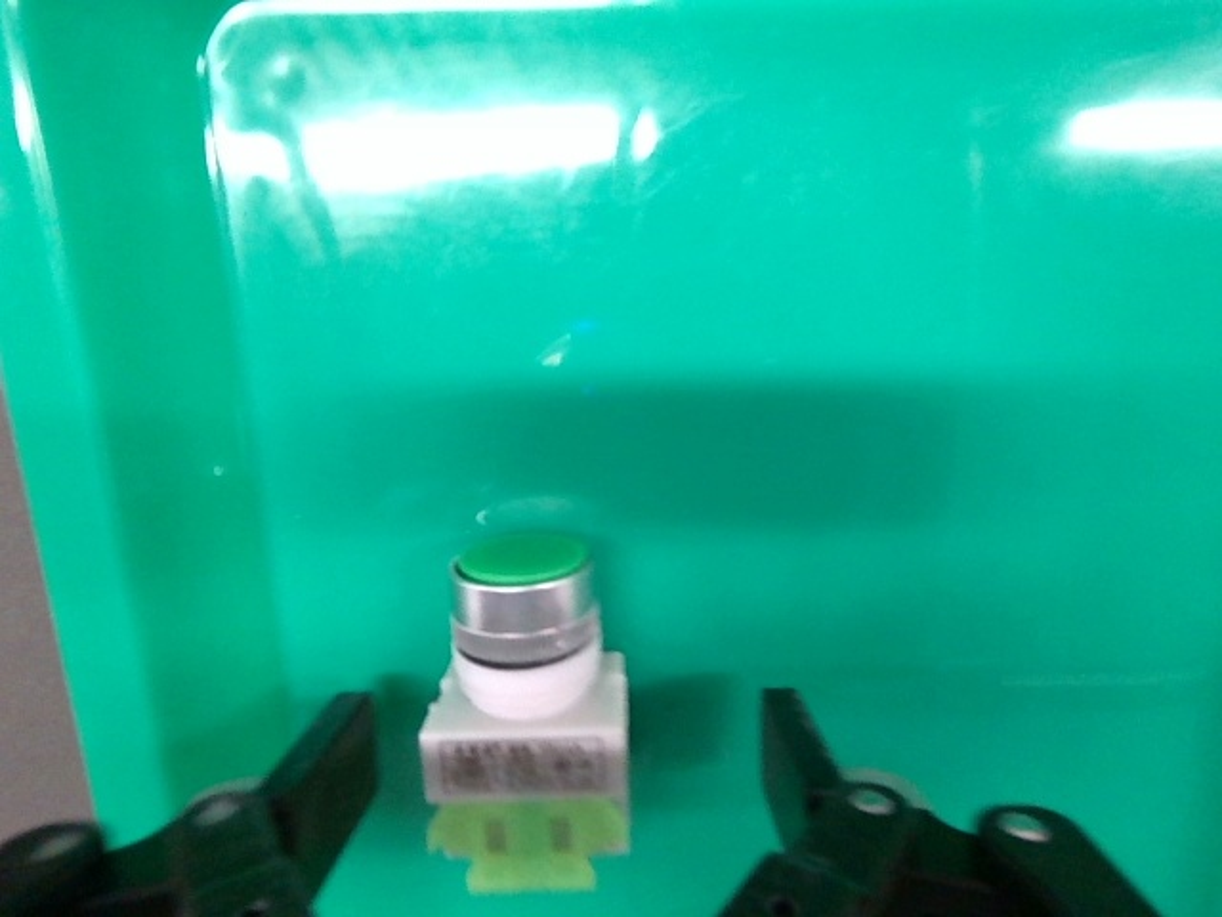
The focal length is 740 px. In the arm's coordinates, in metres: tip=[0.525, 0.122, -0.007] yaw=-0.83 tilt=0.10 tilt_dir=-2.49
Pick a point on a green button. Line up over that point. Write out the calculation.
Green button: at (537, 558)
Going straight down, the gripper lands at: (570, 746)
Error right in the picture ≈ -0.004 m
Error up in the picture ≈ 0.049 m
Picture right, in the arm's axes = (cos(yaw), sin(yaw)) = (cos(-0.83), sin(-0.83)) = (0.675, -0.738)
Picture up, in the arm's axes = (-sin(yaw), cos(yaw)) = (0.738, 0.675)
Move = error right × picture right + error up × picture up = -0.004 × (0.675, -0.738) + 0.049 × (0.738, 0.675) = (0.033, 0.036) m
Target = tip + move = (0.525, 0.122) + (0.033, 0.036) = (0.558, 0.158) m
Distance to move = √(0.033² + 0.036²) = 0.049 m
Lined up before moving (within 0.02 m)? 0.049 ≥ 0.02, so no
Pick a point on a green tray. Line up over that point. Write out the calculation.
Green tray: at (812, 306)
Going straight down, the gripper lands at: (570, 746)
Error right in the picture ≈ 0.050 m
Error up in the picture ≈ 0.094 m
Picture right, in the arm's axes = (cos(yaw), sin(yaw)) = (cos(-0.83), sin(-0.83)) = (0.675, -0.738)
Picture up, in the arm's axes = (-sin(yaw), cos(yaw)) = (0.738, 0.675)
Move = error right × picture right + error up × picture up = 0.050 × (0.675, -0.738) + 0.094 × (0.738, 0.675) = (0.103, 0.027) m
Target = tip + move = (0.525, 0.122) + (0.103, 0.027) = (0.628, 0.149) m
Distance to move = √(0.103² + 0.027²) = 0.106 m
Lined up before moving (within 0.02 m)? 0.106 ≥ 0.02, so no
